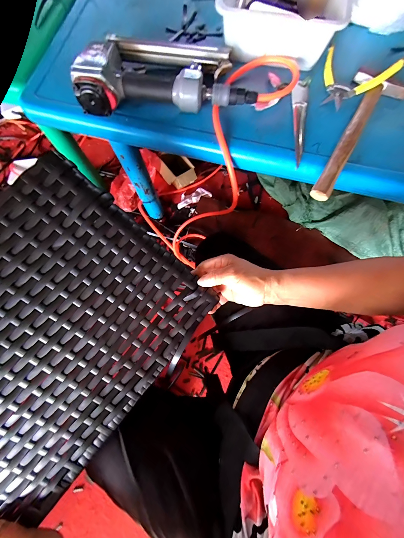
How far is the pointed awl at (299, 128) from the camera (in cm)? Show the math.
Opposite edges: (301, 80), (296, 167)
True span: about 14.6 cm
Span in the image = sqrt((301 - 296)^2 + (167 - 80)^2) = 87 px
Focal length: about 220 px
Distance = focal length * true span / span in the image = 220 * 14.6 / 87 = 36.9 cm
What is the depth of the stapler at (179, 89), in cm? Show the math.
Opposite edges: (76, 99), (257, 92)
True span: about 30.0 cm
Span in the image = sqrt((257 - 76)^2 + (99 - 92)^2) = 181 px
Distance = focal length * true span / span in the image = 220 * 30.0 / 181 = 36.5 cm
